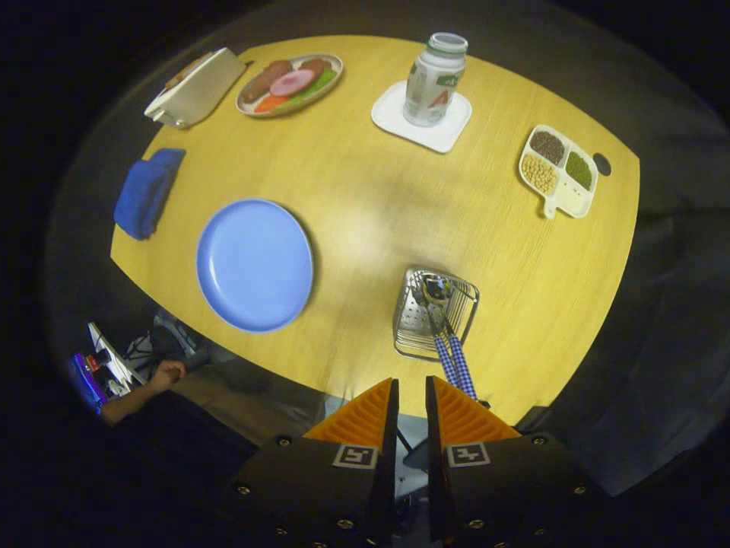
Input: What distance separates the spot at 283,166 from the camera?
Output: 33.6 cm.
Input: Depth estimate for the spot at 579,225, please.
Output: 29.4 cm.
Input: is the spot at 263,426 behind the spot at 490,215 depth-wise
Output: Yes.
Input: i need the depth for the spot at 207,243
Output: 33.1 cm.
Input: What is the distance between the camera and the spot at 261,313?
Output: 35.5 cm.
